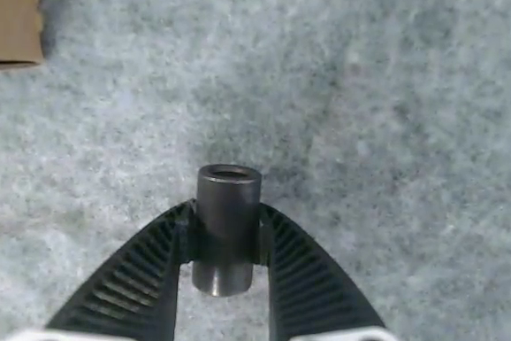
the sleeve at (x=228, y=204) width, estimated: 1.8 centimeters
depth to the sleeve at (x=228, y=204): 11.1 centimeters
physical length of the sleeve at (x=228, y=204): 3.8 centimeters
